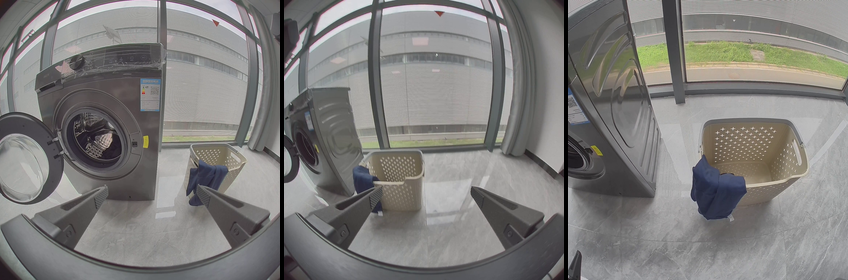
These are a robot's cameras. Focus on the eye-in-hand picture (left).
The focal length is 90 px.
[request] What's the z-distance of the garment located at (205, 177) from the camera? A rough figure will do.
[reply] 380 millimetres
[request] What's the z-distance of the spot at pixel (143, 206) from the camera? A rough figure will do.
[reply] 566 millimetres
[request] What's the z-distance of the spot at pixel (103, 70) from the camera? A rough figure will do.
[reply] 257 millimetres
